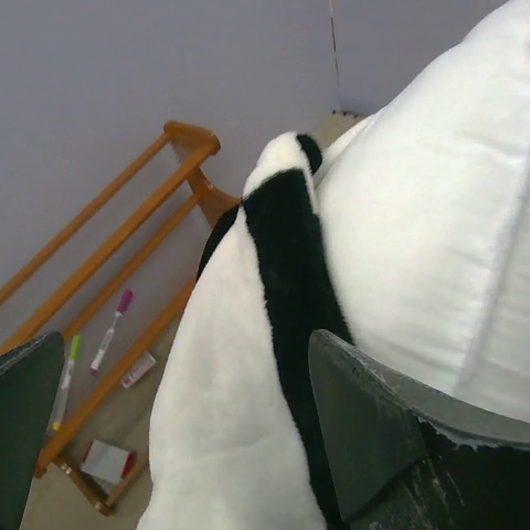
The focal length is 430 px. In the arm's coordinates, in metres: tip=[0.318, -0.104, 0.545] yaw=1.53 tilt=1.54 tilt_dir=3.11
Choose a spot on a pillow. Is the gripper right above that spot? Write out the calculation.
Pillow: pixel (446, 199)
Where the gripper would land: (237, 412)
Gap right in the image ≈ 0.104 m
Gap up in the image ≈ 0.052 m
Image right, in the arm's axes = (cos(yaw), sin(yaw)) = (cos(1.53), sin(1.53)) = (0.041, 0.999)
Image up, in the arm's axes = (-sin(yaw), cos(yaw)) = (-0.999, 0.041)
Move = gap right × image right + gap up × image up = 0.104 × (0.041, 0.999) + 0.052 × (-0.999, 0.041) = (-0.048, 0.106) m
Target = tip + move = (0.318, -0.104) + (-0.048, 0.106) = (0.270, 0.002) m
Distance to move = √((-0.048)² + 0.106²) = 0.116 m
Lined up (within 0.02 m)? 0.116 ≥ 0.02, so no
